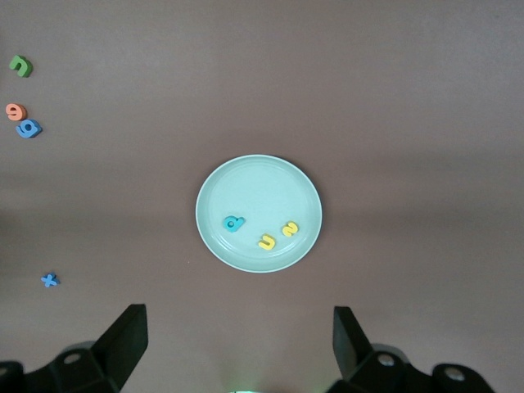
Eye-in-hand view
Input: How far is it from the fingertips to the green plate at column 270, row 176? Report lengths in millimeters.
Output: 345 mm.
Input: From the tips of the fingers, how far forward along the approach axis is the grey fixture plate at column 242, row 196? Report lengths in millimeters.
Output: The camera can't see the grey fixture plate from here.
